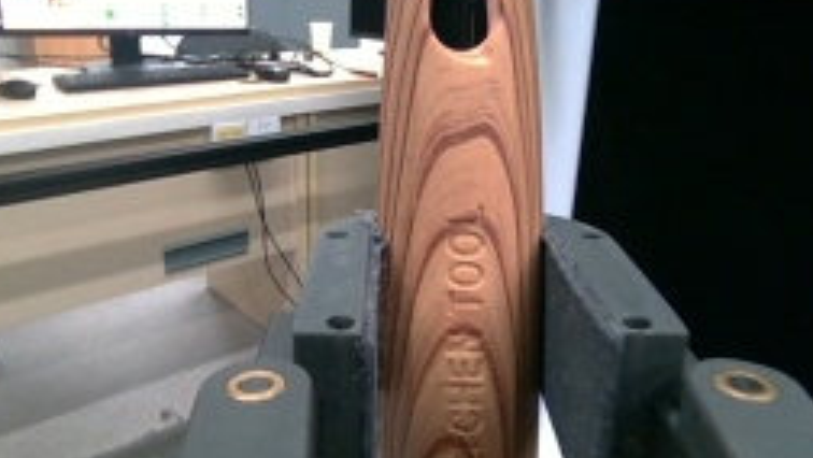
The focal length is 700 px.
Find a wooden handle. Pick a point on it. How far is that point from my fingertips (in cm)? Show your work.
Where the fingertips would meet: pixel (447, 275), depth ≈ 11.2 cm
Wooden handle: pixel (462, 108), depth ≈ 9.4 cm
Forward = object depth − fingertip depth = 9.4 − 11.2 = -1.8 cm
Right of the fingertips ≈ 0.0 cm
Down from the fingertips ≈ -2.4 cm
Distance = √(forward² + right² + down²) = √((-1.8)² + 0.0² + (-2.4)²) = 3.0 cm
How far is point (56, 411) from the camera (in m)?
1.57
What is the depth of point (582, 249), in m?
0.10
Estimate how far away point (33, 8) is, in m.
1.49
